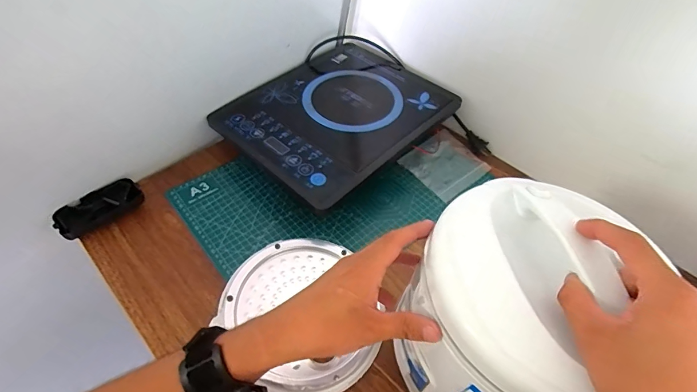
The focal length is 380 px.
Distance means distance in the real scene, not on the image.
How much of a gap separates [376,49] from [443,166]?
0.30 meters

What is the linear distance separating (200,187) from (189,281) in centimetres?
15.9

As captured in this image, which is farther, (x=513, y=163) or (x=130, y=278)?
(x=513, y=163)

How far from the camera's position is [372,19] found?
75.4 cm

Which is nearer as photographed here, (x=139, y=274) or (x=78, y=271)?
(x=139, y=274)

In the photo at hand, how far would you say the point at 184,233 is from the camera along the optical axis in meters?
0.54

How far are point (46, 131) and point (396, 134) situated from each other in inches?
18.10

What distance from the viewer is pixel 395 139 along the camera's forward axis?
0.60 meters

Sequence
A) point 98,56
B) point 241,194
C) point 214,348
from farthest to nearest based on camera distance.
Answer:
point 241,194 > point 98,56 > point 214,348

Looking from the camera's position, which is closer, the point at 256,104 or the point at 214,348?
the point at 214,348

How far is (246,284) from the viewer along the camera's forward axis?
1.587ft

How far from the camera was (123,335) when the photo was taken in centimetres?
74.4

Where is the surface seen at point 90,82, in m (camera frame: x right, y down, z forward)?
(-0.297, -0.131, 0.430)

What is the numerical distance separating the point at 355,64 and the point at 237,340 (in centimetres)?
59.4

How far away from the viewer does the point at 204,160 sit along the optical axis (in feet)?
2.13

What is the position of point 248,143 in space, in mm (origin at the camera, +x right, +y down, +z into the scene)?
(-155, -81, 584)

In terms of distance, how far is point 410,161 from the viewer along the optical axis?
0.66 m

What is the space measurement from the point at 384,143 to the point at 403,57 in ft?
0.83

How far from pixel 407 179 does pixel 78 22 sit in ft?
1.57

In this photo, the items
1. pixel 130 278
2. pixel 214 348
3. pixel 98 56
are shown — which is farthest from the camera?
pixel 130 278

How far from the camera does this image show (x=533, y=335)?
10.29 inches

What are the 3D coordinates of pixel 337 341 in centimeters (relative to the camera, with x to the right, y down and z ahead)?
(-0.8, 11.0, 29.0)

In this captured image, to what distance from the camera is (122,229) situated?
1.772 ft
